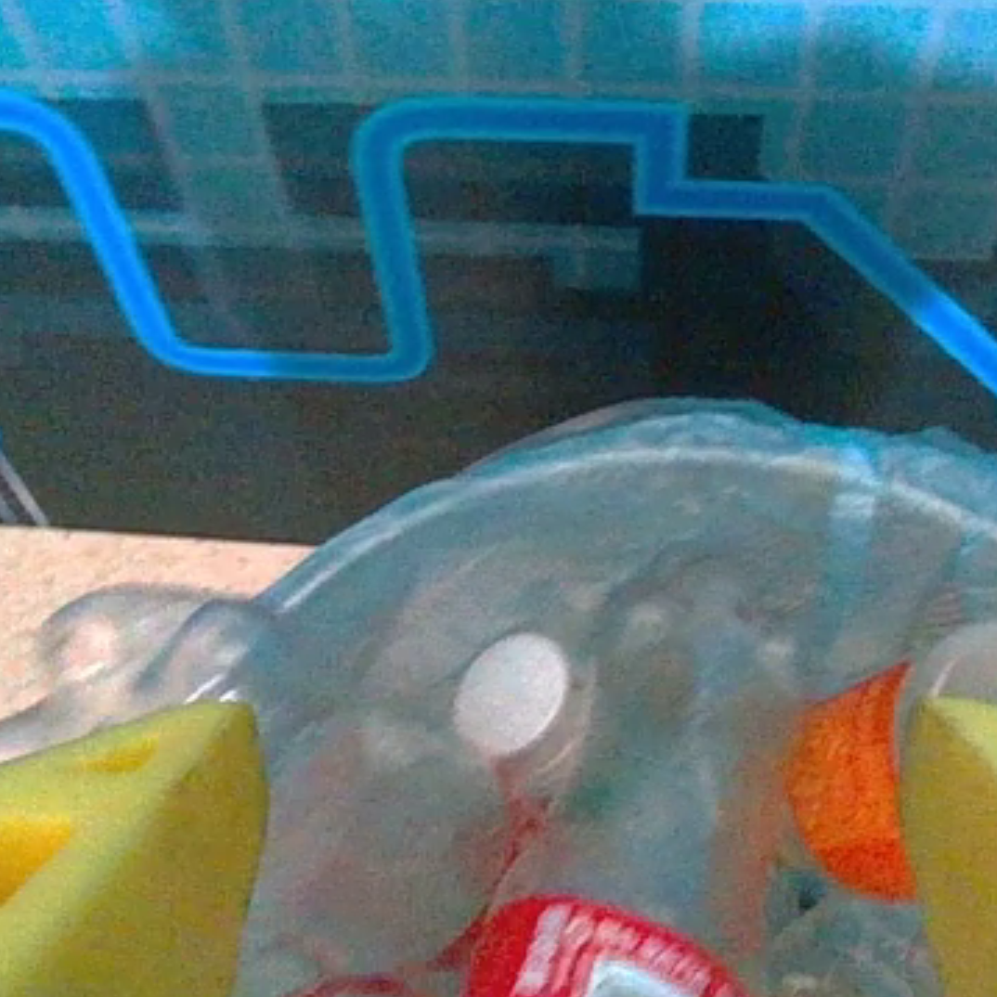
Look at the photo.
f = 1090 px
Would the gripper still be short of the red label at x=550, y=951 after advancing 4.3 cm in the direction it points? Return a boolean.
true
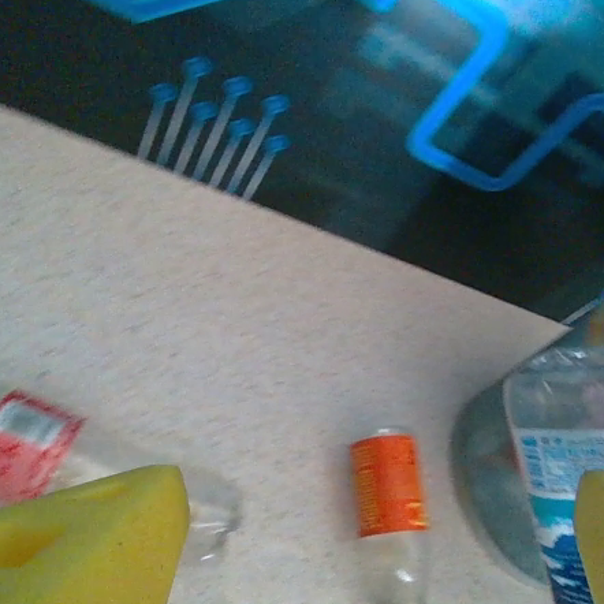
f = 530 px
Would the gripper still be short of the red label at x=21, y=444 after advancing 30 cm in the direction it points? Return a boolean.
false
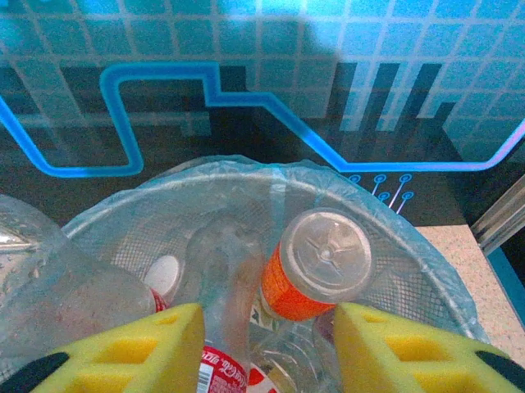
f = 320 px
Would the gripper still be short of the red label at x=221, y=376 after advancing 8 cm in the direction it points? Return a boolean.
false
